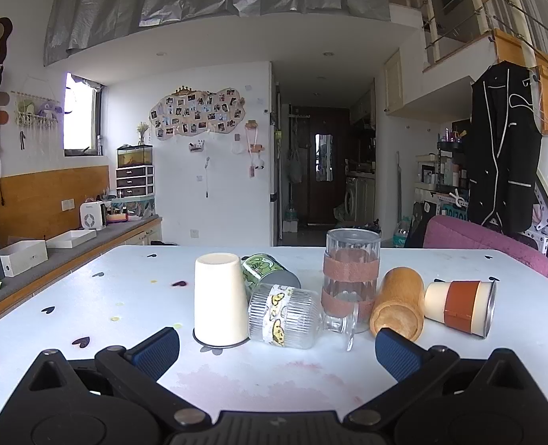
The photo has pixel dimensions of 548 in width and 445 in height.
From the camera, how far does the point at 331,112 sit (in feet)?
14.11

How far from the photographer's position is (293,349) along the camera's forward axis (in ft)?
1.09

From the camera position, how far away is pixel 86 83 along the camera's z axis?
2.21m

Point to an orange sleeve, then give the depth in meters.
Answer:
(461, 307), 0.325 meters

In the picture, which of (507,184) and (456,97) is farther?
(456,97)

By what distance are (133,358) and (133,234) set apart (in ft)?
7.47

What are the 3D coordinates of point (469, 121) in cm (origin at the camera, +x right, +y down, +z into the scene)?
(139.0, -77.9, 171.8)

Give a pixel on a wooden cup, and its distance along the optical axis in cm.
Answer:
(399,302), 31.3 cm

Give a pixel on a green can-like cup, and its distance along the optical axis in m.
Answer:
[268, 272], 0.403 m

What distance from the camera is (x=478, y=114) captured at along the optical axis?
38.43 inches

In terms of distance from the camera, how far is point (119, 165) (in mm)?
2496

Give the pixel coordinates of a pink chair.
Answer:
(484,244)

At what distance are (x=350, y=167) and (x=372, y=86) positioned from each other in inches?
63.33

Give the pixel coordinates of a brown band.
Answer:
(351,275)

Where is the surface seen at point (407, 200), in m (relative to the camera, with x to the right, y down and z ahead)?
(1.145, -0.219, 2.392)

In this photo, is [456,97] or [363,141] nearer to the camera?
[456,97]

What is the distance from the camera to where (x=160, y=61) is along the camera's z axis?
2167mm

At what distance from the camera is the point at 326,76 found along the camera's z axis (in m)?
2.80

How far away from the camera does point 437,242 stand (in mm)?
1166

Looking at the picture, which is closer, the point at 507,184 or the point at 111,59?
the point at 507,184

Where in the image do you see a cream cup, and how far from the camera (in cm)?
(220, 298), 33.1 cm

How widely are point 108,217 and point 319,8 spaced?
2.21m

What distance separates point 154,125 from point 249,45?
117.6cm
